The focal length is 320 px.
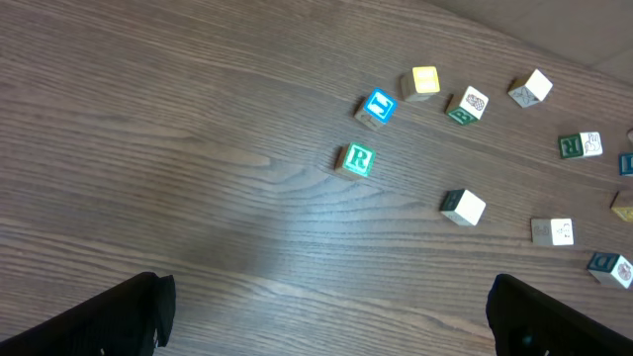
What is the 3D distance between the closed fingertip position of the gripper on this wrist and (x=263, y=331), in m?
0.26

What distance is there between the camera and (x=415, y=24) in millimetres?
405

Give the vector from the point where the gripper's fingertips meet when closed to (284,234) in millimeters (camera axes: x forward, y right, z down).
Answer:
(244, -34, 25)

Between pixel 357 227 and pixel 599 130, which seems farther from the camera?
pixel 599 130

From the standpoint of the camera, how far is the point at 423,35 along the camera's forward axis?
15.97 inches

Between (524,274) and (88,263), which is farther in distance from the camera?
(524,274)

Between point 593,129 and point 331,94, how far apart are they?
15.04 inches

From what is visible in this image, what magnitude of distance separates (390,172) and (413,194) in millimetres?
38

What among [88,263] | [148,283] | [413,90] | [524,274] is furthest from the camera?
[524,274]

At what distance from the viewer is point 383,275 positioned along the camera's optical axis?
0.36 meters

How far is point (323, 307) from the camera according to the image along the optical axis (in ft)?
1.11

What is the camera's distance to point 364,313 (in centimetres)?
34.7

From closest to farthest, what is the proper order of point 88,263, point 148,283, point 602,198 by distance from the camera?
point 148,283, point 88,263, point 602,198

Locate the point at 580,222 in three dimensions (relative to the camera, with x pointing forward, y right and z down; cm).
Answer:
(42.3, 35.0, 5.7)

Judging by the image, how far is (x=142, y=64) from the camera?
32.9cm

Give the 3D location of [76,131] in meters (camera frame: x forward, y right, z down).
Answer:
(0.309, -0.233, -0.047)

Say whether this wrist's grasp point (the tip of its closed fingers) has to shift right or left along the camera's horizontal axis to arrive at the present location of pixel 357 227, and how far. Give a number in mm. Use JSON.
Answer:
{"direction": "right", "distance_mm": 46}

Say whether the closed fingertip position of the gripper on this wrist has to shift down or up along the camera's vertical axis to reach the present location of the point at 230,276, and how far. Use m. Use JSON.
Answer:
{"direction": "down", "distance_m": 0.064}

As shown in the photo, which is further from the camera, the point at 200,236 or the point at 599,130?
the point at 599,130

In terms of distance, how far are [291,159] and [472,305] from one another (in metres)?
0.27

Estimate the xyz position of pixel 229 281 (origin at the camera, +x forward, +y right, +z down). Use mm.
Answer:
(322, -88, 103)

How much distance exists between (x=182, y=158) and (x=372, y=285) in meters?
0.24

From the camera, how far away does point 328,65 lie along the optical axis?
0.37 metres

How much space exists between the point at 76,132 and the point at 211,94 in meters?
0.13

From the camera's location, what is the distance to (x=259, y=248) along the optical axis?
33.2cm

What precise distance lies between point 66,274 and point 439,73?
0.46 metres

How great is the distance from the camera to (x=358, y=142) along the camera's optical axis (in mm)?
370
